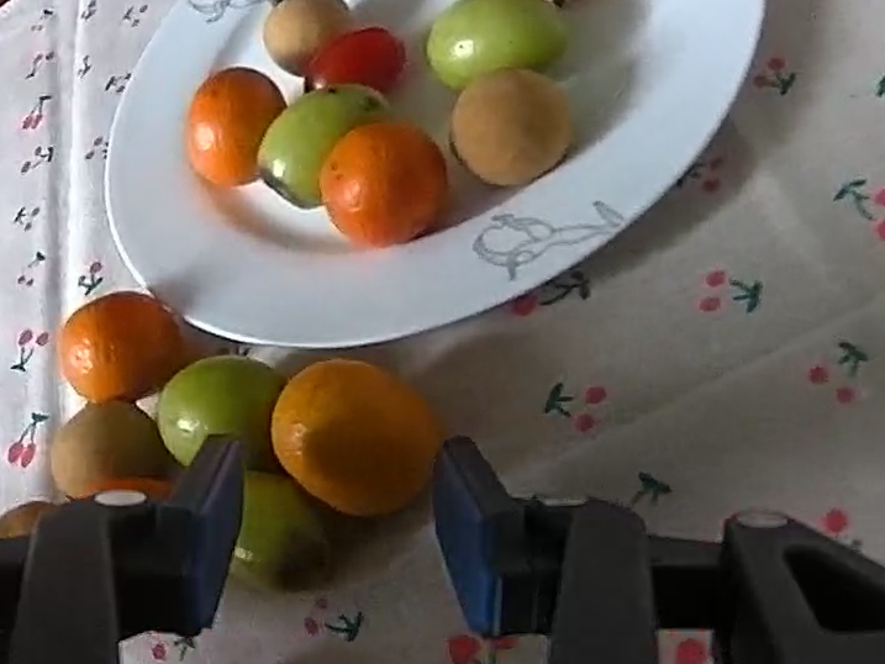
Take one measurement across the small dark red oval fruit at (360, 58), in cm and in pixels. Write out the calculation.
Physical span ≈ 2.5 cm
Opposite edges: (313, 55), (405, 61)
Span in the image = √((405 - 313)² + (61 - 55)²) = 92 px
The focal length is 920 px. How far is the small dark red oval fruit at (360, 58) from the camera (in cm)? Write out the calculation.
Depth = focal length × physical span / span in the image = 920 × 2.5 / 92 = 25.0 cm
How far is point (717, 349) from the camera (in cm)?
17.1
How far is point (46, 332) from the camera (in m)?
0.28
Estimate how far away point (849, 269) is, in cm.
16.4
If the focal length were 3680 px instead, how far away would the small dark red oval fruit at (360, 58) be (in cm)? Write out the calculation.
Depth = focal length × physical span / span in the image = 3680 × 2.5 / 92 = 100.0 cm
